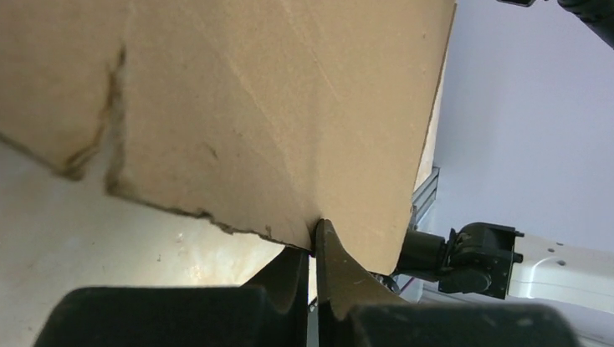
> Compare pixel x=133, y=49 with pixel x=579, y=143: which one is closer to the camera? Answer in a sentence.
Of pixel x=133, y=49 and pixel x=579, y=143, the camera is closer to pixel x=133, y=49.
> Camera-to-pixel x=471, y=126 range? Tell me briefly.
The camera's distance to pixel x=471, y=126 comes out to 0.703 m.
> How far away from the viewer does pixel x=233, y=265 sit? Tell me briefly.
Along the camera's viewing axis, pixel x=233, y=265 is 0.202 m out.
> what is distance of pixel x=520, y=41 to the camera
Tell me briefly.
The distance from the camera to pixel x=520, y=41 is 0.625 m.
